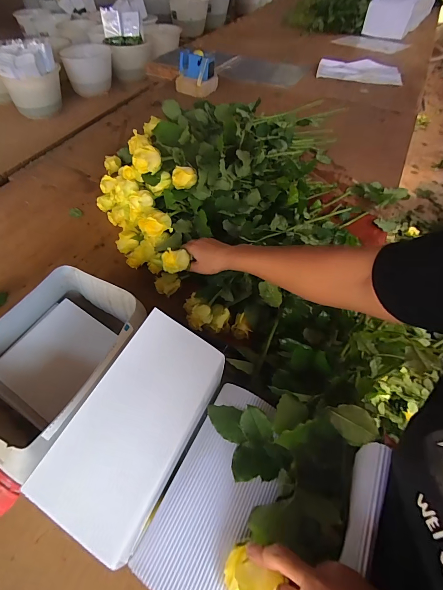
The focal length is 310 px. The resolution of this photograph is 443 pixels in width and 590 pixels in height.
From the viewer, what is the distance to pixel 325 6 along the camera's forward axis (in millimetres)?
1666

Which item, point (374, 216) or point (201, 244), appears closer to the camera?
point (201, 244)

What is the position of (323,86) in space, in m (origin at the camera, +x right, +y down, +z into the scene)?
(0.388, -0.841, 1.210)

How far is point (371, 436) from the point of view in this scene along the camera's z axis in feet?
1.215

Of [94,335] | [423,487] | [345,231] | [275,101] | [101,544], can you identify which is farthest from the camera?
[275,101]

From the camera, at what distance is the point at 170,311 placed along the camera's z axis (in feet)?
2.044

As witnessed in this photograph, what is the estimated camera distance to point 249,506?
373 millimetres

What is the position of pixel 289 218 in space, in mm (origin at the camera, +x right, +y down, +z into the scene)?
(144, -190, 727)

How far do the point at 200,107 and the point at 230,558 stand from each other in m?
0.825

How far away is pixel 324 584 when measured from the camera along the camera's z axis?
0.268 metres

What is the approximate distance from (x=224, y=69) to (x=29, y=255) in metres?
1.294

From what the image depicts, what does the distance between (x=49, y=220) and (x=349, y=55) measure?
1.895m

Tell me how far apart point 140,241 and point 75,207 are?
0.923 ft

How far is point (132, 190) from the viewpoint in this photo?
23.25 inches

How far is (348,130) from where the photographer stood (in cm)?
108.7

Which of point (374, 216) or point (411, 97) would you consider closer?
point (374, 216)

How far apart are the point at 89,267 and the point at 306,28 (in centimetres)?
215.2

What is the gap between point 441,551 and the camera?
231 millimetres

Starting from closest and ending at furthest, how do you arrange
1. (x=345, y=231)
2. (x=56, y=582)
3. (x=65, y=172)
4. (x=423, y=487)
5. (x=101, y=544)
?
(x=423, y=487)
(x=101, y=544)
(x=56, y=582)
(x=345, y=231)
(x=65, y=172)

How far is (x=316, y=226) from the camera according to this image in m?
0.725

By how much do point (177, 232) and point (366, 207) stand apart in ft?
1.696

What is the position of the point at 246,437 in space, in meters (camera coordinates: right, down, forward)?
(0.022, 0.154, 0.392)

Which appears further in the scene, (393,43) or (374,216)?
(393,43)
